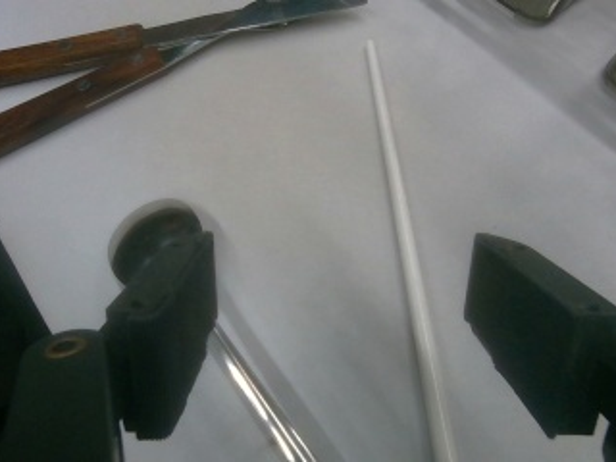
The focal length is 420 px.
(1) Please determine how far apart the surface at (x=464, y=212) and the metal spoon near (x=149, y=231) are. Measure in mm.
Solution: Around 122 mm
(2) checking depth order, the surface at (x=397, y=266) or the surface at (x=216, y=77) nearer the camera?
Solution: The surface at (x=397, y=266)
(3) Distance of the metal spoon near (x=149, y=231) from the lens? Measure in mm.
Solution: Around 157 mm
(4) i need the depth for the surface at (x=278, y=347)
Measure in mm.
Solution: Around 151 mm
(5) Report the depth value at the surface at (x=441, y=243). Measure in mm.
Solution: Around 161 mm
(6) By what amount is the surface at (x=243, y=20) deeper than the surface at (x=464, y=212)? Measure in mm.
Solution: Around 33 mm
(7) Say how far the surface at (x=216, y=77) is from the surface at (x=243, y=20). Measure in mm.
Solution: Around 31 mm
